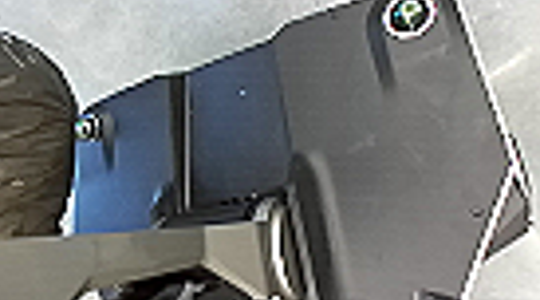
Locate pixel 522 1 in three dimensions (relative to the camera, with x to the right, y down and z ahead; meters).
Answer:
(0.428, -0.252, 0.615)

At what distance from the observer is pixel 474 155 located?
37.3cm

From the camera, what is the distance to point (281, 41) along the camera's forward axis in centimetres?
48.4

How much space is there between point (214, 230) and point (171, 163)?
0.260 metres

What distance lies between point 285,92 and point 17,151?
0.300 m

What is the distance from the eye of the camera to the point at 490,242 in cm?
37.4

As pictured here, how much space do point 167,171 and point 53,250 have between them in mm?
354

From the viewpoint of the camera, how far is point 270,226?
34.8cm

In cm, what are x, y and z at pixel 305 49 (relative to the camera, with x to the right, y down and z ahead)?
(4.6, -13.2, 46.4)

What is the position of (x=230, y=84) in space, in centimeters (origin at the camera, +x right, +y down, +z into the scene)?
(-6.1, -10.0, 54.2)

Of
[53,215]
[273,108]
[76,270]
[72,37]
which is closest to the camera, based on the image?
[76,270]

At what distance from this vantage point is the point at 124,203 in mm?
542

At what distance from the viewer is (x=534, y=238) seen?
608mm

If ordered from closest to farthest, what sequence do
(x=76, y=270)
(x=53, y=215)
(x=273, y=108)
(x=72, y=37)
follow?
(x=76, y=270)
(x=53, y=215)
(x=273, y=108)
(x=72, y=37)

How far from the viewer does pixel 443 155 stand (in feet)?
1.262

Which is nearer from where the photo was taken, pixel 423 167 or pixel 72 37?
pixel 423 167

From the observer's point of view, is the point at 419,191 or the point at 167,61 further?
the point at 167,61

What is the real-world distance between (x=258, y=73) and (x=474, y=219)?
0.326 m

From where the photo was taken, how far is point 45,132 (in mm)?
333

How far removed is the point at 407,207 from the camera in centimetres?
39.0

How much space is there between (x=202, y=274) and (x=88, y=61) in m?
0.913

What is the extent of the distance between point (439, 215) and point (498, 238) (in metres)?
0.065

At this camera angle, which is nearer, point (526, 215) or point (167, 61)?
point (526, 215)
